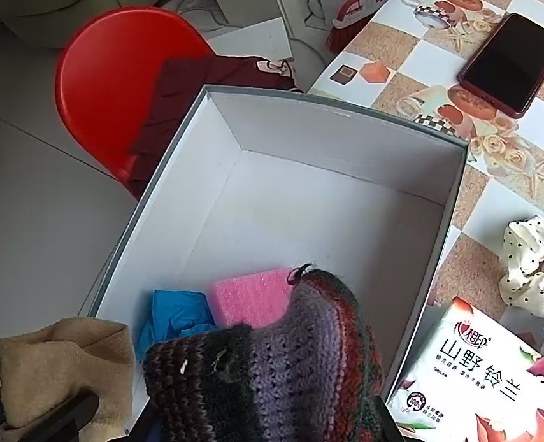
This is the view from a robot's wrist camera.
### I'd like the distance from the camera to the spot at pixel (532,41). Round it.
0.35 metres

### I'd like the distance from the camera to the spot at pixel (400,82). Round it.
0.37 metres

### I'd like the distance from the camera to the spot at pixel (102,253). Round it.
1.08 metres

